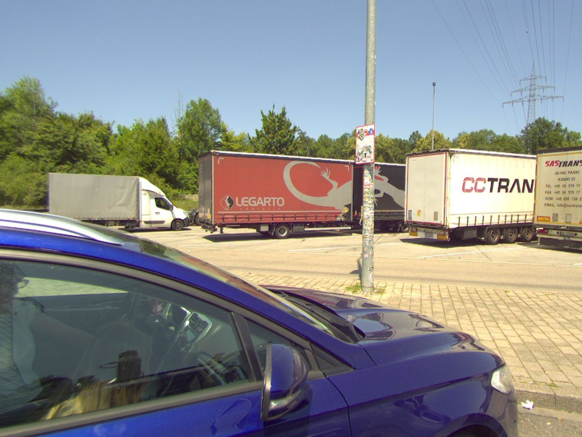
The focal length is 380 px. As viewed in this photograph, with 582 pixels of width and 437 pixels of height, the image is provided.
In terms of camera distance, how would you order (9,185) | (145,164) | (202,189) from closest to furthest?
1. (202,189)
2. (9,185)
3. (145,164)

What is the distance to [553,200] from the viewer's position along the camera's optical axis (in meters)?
14.9

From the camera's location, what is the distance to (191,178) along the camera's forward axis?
40.9 m

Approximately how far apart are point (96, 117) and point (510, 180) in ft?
166

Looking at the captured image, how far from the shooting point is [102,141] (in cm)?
4824

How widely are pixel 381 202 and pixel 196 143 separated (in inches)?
1012

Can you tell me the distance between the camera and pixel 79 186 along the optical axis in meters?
21.7

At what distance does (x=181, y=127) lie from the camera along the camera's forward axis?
41821 millimetres

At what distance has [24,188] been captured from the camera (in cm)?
3044

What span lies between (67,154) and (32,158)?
3.55 meters

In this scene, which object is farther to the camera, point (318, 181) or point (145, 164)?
point (145, 164)

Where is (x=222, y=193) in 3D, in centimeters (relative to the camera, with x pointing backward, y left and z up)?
(-1784, 309, 112)

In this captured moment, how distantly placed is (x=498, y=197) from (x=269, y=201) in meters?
10.8

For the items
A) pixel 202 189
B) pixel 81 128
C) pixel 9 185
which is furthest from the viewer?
pixel 81 128

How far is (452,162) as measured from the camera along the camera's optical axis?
15.4 m

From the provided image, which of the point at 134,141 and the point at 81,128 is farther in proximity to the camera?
the point at 81,128

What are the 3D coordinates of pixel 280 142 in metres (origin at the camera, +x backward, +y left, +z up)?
(-45.24, 1.12, 8.58)

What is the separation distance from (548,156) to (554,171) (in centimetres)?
66

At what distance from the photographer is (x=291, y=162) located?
19272 millimetres

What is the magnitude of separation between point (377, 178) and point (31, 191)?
83.4ft

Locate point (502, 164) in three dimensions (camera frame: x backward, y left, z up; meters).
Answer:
(-16.89, -9.70, 2.37)

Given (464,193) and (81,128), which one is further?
(81,128)

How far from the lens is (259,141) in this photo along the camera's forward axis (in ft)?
146
